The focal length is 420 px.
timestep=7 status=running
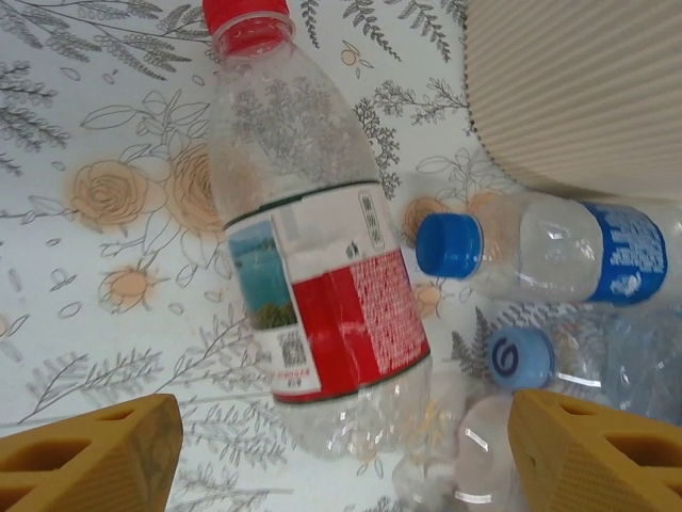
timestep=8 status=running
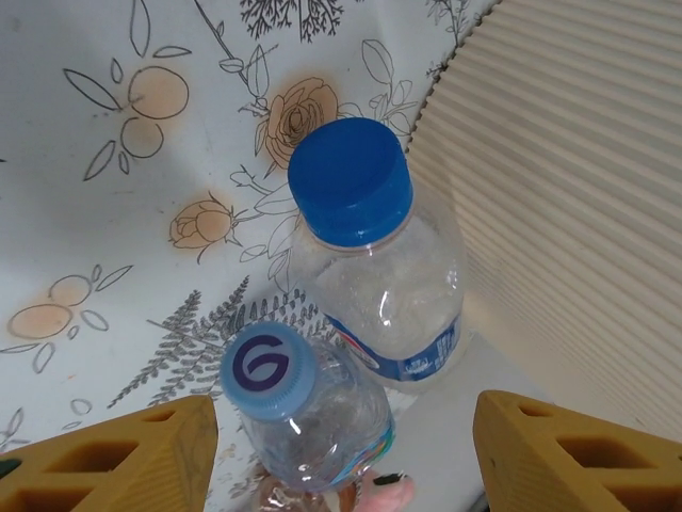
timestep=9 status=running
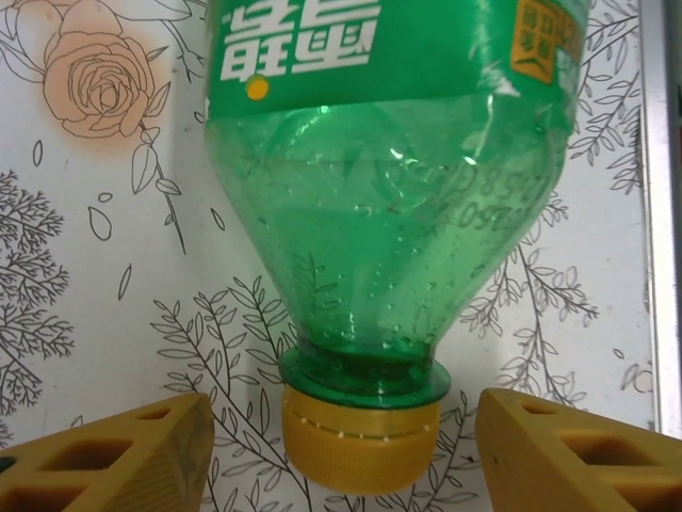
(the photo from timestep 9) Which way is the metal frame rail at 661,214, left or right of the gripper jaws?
Right.

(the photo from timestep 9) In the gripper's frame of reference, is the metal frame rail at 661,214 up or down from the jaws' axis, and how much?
36 mm up.

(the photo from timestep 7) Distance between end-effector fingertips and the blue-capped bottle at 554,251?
142 mm.

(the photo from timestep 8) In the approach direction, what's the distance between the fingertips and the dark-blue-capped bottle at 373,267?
45 mm.

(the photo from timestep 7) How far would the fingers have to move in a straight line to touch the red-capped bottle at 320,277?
49 mm.

